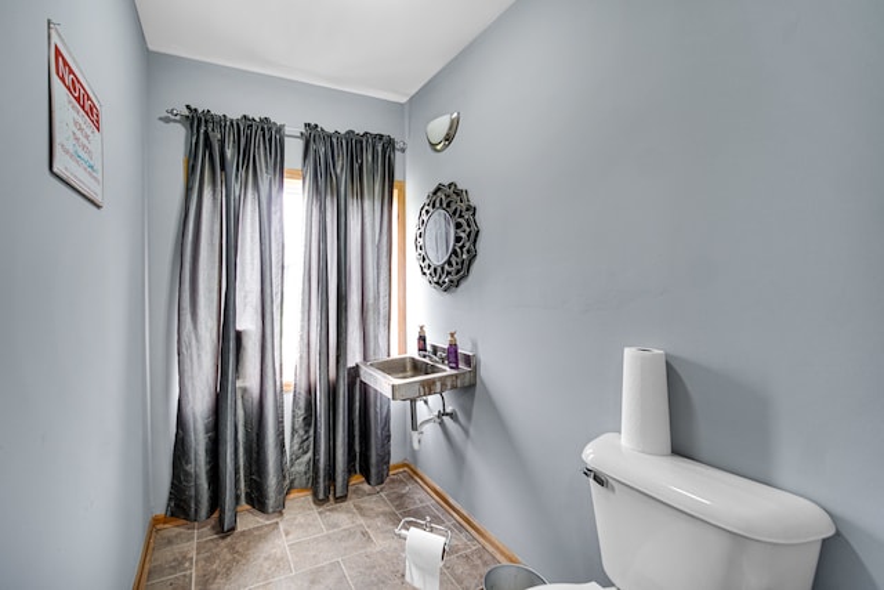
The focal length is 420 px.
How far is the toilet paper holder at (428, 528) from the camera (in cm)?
157.9
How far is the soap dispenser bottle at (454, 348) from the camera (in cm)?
227.0
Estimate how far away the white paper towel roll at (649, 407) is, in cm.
123.1
